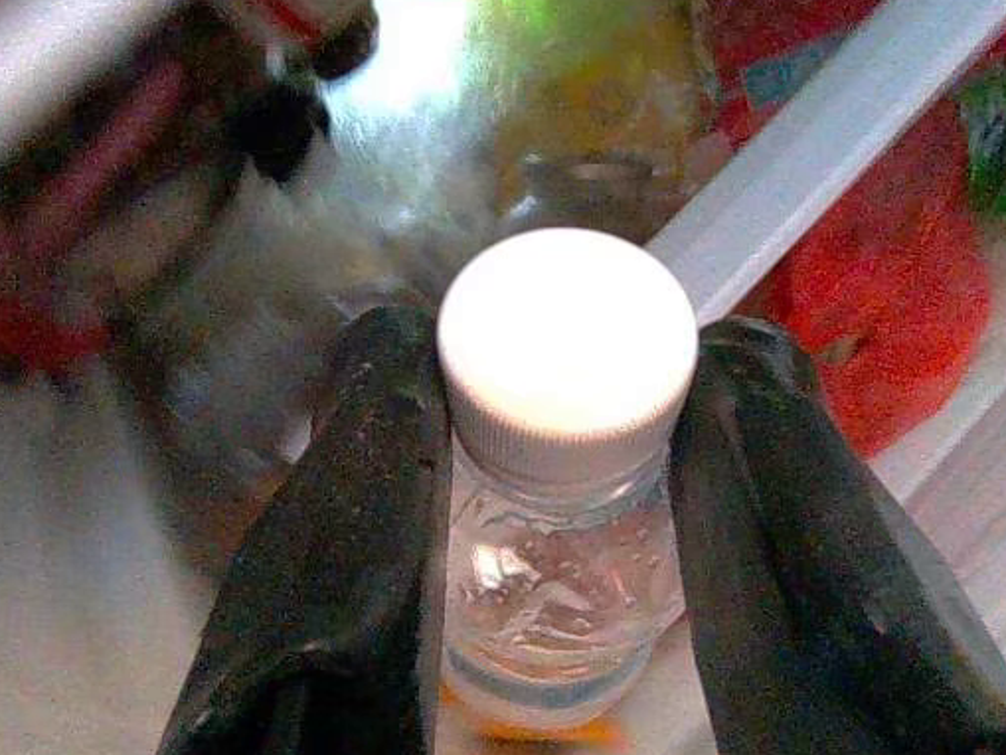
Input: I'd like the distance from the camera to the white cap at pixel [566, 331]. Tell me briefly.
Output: Its depth is about 85 millimetres.
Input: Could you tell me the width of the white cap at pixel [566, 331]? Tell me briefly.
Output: It's about 26 millimetres across.
